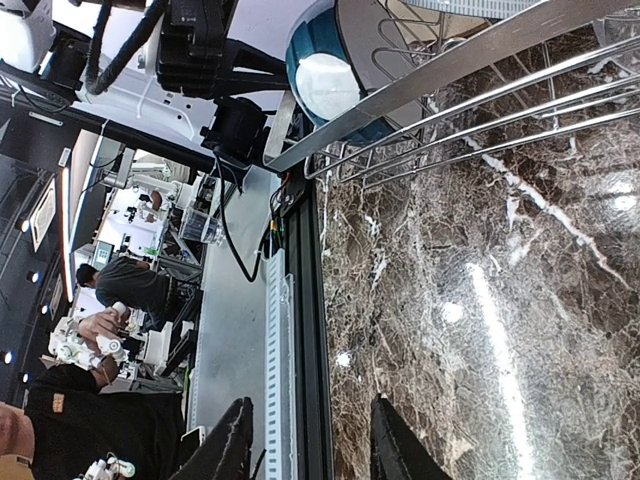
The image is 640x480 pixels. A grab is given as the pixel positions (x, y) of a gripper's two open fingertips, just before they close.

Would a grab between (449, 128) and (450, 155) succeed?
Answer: No

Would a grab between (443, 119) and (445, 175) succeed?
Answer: No

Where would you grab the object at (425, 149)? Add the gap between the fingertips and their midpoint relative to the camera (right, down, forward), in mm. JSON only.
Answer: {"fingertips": [[383, 180], [386, 156]], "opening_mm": 25, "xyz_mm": [69, -66, 306]}

